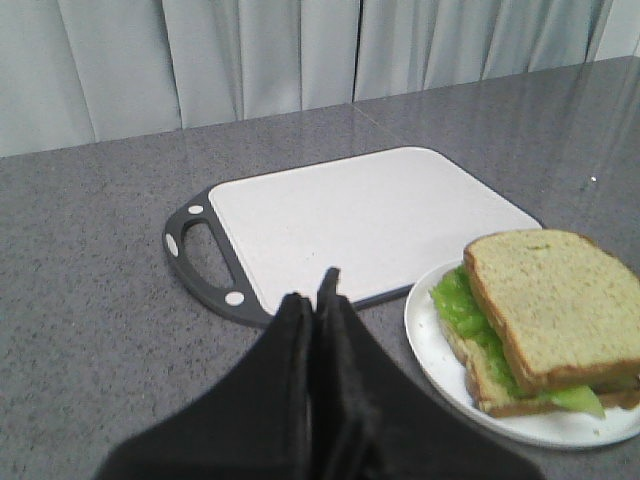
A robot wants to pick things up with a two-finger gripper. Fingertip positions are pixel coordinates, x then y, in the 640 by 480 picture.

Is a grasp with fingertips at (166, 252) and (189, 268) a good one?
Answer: No

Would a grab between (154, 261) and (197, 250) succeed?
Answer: Yes

